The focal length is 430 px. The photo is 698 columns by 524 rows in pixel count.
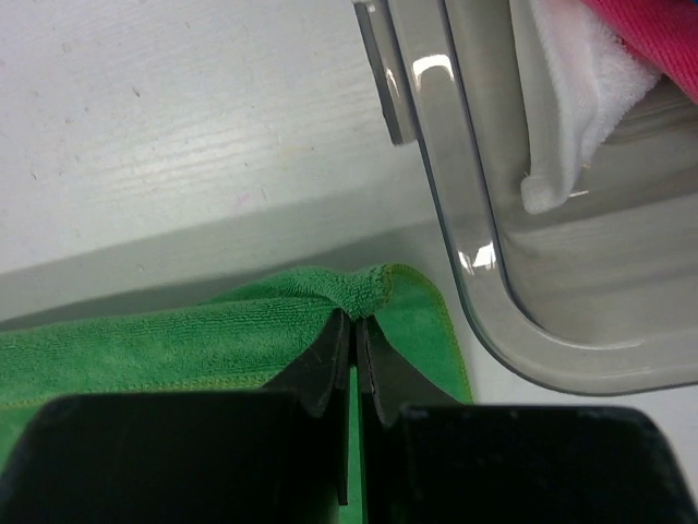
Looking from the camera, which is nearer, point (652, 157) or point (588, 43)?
point (588, 43)

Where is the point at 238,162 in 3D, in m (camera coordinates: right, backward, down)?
(-0.060, -0.214, -0.053)

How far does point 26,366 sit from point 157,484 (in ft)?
0.97

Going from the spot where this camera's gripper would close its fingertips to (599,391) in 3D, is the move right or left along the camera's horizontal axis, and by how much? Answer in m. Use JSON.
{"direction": "right", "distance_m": 0.075}

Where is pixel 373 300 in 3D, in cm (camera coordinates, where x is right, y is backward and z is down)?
(0.6, -15.1, 1.1)

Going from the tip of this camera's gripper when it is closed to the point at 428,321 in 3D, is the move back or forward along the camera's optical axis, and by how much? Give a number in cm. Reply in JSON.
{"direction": "forward", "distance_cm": 5.0}

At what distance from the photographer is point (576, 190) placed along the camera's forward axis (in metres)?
0.19

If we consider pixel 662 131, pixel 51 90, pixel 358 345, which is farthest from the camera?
pixel 51 90

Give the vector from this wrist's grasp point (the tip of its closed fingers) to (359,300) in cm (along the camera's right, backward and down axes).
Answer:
(0.2, -0.2, -0.7)

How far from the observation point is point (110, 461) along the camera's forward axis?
3.1 centimetres

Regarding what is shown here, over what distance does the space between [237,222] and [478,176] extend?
14.4 centimetres

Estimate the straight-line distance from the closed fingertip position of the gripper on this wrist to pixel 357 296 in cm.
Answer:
0.9

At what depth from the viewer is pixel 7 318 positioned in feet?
0.88

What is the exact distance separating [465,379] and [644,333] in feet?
0.33

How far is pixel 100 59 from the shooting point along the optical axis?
208mm

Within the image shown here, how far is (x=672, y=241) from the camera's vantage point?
0.644 ft

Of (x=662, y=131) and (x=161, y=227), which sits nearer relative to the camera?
(x=662, y=131)

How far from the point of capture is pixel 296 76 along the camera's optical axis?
0.647 feet

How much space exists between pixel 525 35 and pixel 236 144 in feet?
0.45

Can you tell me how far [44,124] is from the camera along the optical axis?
0.732 feet

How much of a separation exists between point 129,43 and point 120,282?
0.418 feet

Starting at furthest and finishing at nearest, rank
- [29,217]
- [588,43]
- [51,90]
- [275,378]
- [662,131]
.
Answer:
[29,217], [51,90], [662,131], [588,43], [275,378]

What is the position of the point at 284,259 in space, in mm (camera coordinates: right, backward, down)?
(-39, -228, -5)

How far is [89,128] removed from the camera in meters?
0.22

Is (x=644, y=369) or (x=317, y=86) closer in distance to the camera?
(x=644, y=369)

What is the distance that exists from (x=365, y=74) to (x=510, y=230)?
0.10 meters

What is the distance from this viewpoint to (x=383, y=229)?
215 mm
